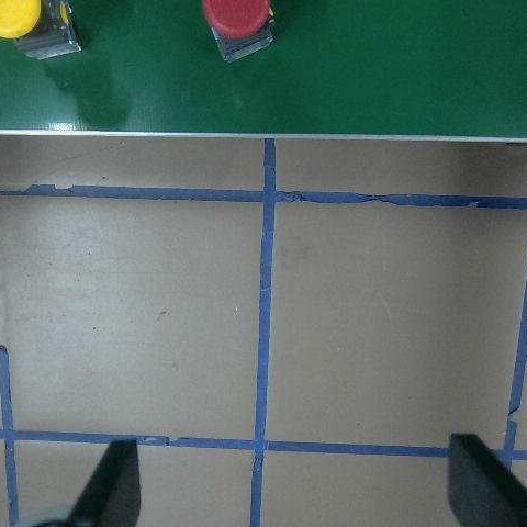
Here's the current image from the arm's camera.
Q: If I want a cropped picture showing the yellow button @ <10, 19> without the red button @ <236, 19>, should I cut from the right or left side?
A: right
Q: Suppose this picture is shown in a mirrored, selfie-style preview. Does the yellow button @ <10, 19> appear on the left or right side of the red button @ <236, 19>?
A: right
